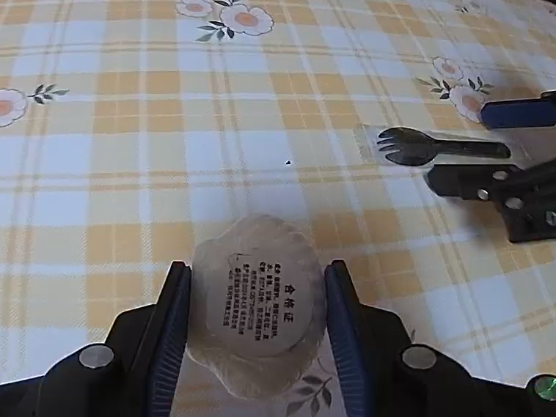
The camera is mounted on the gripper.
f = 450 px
Q: To hold on to the spork for as long as possible while panning, which way should the camera go, left or right?
A: Right
Q: Relative to the spork, is steering to the right a move away from or toward it?
A: Toward
